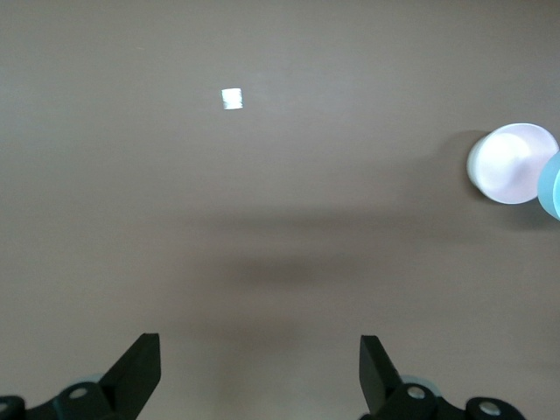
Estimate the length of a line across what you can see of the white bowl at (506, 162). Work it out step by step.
Actual size ≈ 12.1 cm
Edge pixels: (491, 199), (527, 123)
Size in pixels = sqrt((527 - 491)^2 + (199 - 123)^2) = 84 px
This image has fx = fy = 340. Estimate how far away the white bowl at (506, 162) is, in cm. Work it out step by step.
Distance = focal length * actual size / size in pixels = 340 * 12.1 / 84 = 49.0 cm
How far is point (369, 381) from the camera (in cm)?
13.0
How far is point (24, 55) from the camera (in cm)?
52.9
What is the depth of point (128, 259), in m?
0.593
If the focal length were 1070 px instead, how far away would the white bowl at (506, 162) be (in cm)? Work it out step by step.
Distance = focal length * actual size / size in pixels = 1070 * 12.1 / 84 = 154.1 cm
